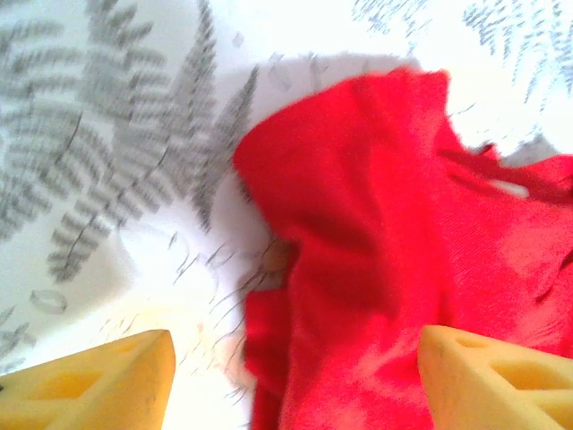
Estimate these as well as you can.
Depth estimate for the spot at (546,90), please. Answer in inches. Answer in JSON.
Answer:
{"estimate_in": 9.4}
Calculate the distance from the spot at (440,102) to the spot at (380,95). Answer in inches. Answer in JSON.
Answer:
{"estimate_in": 1.6}
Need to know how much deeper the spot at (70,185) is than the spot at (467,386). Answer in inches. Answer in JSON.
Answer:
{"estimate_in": 1.2}
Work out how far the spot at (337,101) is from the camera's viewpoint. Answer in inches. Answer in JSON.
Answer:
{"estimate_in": 4.9}
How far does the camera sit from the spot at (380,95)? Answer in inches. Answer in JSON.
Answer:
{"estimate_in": 5.0}
